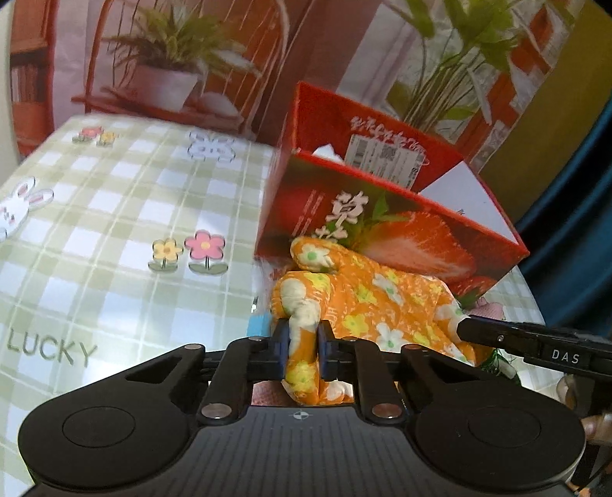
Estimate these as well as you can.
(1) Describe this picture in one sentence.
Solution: A black gripper is at a bunched orange floral cloth beside an open red box with strawberries printed on it, on a green-checked surface.
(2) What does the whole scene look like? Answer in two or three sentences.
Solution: A surface with a pale green check pattern, decorated with rabbits and flowers, holds an open red box with strawberry pictures and a crumpled orange floral cloth. A black gripper reaches in from the bottom of the view. Behind are leafy plants, a reddish chair and a dark blue curtain-like fabric.
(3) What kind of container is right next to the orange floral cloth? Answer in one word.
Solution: Box
(4) Looking at this photo, what's the depth of the green-checked worktop at pixel 114,244? Round it.
Solution: 0.24 meters.
